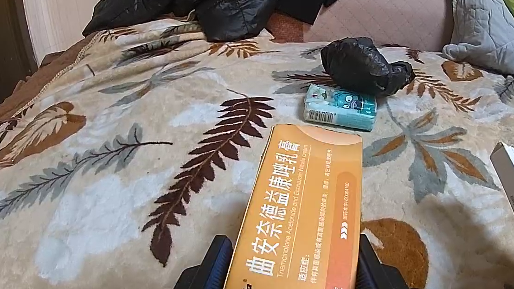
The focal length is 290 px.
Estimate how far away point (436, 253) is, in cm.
17.3
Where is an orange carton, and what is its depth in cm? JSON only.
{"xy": [292, 244], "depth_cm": 10.2}
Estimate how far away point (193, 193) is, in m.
0.21
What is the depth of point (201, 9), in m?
0.51
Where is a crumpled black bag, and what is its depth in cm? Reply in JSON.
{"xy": [362, 63], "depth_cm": 28.3}
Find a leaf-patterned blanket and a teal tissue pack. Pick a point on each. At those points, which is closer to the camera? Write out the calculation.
Leaf-patterned blanket: pixel (98, 147), depth ≈ 24.3 cm
Teal tissue pack: pixel (339, 107), depth ≈ 29.3 cm
Comparison: 24.3 < 29.3
Closer: leaf-patterned blanket
